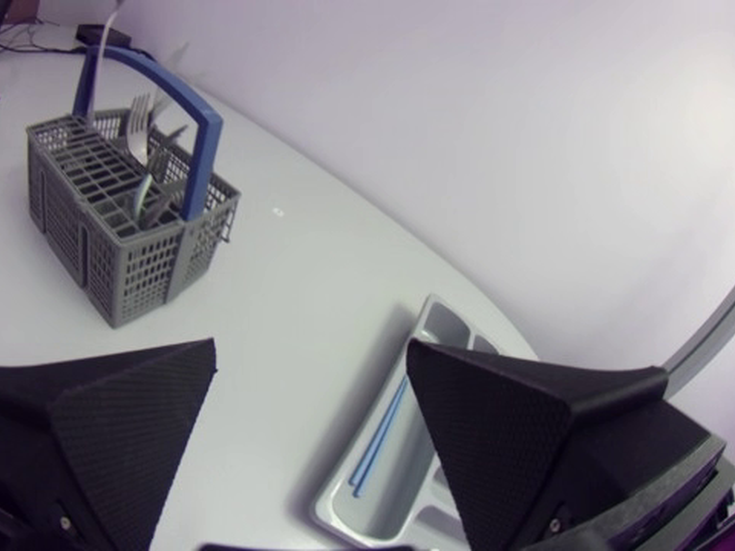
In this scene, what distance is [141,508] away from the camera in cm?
5.3

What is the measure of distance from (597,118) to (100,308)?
852mm

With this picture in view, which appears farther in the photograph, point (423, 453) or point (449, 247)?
point (449, 247)

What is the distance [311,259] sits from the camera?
20.19 inches

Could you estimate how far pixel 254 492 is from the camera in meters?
0.24

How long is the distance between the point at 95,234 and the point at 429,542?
0.43m

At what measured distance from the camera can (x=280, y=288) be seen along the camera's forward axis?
0.43 meters

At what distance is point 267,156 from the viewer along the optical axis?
0.68 m

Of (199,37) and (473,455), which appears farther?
(199,37)

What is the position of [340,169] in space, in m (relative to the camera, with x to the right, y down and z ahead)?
(-0.059, -0.246, 0.781)

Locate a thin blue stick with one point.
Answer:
(378,435)

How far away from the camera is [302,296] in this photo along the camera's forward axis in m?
0.45

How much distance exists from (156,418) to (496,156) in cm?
72.6

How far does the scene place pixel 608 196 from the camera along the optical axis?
600mm

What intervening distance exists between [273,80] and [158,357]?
2.769 feet

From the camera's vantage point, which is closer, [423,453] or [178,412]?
[178,412]

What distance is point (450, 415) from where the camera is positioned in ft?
0.27

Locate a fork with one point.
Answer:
[141,114]

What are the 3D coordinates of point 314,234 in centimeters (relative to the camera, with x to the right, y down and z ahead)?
(-8.6, -6.6, 56.1)
